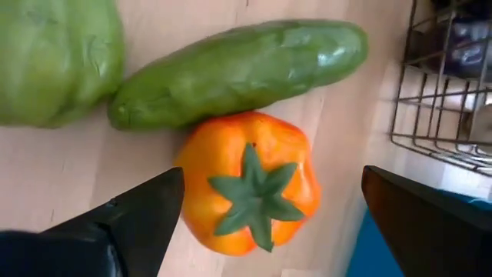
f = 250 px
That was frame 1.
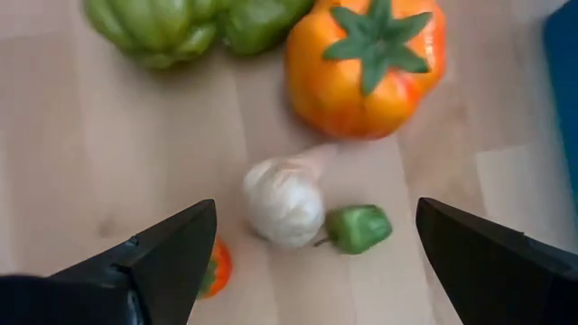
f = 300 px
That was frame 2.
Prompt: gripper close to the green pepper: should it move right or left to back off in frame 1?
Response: right

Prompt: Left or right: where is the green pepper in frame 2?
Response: left

